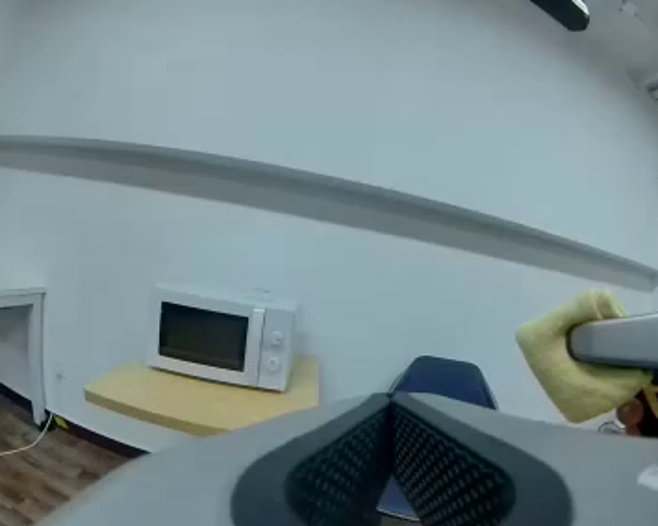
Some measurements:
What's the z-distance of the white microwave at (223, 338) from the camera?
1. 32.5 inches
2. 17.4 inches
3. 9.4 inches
1
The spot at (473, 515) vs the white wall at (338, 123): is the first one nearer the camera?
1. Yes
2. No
1
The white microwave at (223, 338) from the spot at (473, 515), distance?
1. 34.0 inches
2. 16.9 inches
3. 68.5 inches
1
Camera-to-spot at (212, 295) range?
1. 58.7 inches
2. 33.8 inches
2
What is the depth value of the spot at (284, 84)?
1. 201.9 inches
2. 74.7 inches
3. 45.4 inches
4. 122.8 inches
3
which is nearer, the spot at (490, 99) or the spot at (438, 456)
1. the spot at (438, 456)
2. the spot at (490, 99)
1
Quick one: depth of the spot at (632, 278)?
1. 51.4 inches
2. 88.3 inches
1
